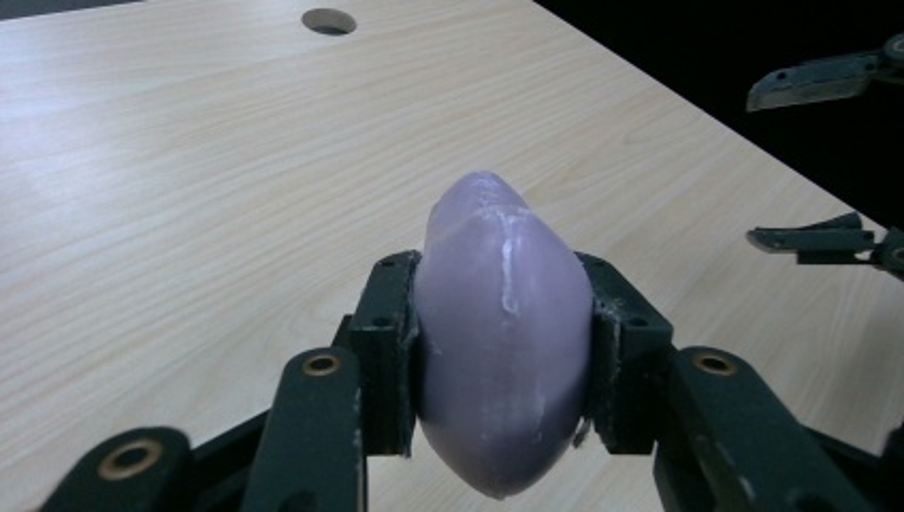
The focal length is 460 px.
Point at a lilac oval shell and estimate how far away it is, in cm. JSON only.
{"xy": [504, 293], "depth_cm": 7.2}
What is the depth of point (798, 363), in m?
0.292
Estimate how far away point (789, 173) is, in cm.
43.6
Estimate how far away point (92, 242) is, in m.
0.245
